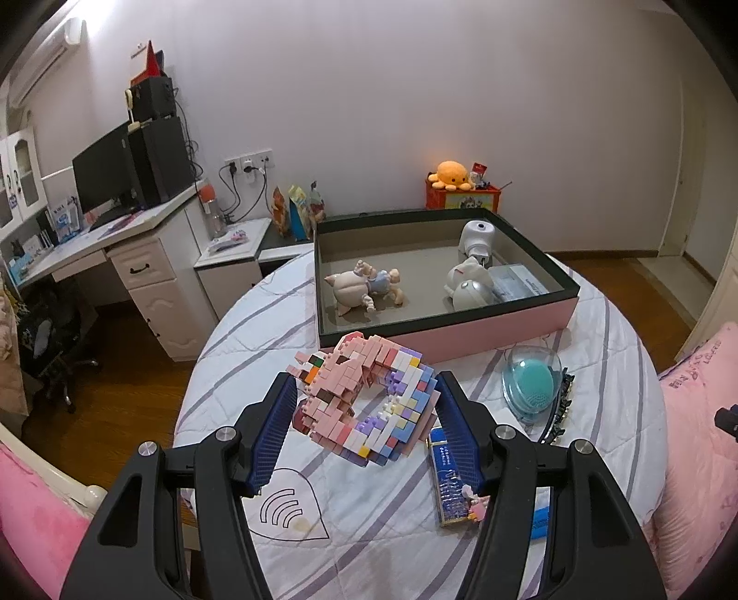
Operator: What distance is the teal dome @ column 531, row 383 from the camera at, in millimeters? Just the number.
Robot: 206
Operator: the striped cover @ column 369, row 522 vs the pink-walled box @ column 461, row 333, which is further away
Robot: pink-walled box
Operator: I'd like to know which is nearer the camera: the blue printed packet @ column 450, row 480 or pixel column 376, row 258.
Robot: blue printed packet @ column 450, row 480
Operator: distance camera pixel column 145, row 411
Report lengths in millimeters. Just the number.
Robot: 978
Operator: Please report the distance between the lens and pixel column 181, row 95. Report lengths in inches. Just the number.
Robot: 34.9
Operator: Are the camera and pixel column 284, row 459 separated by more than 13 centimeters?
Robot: Yes.
